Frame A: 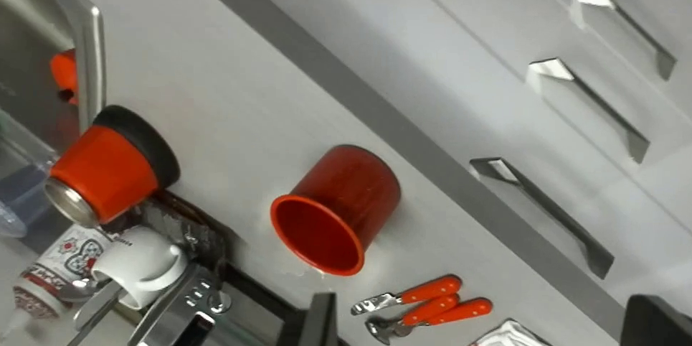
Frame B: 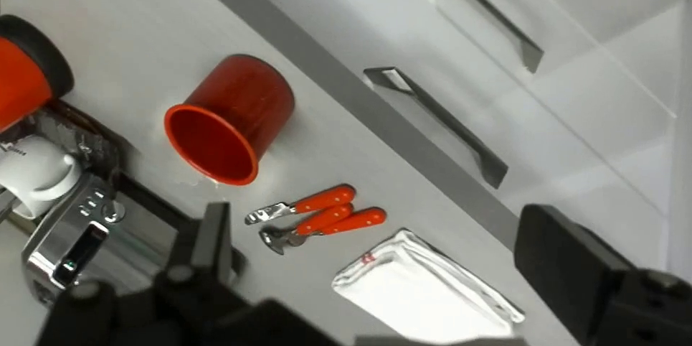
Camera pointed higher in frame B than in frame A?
no
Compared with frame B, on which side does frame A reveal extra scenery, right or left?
left
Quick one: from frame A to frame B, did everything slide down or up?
up
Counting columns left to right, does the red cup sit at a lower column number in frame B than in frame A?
yes
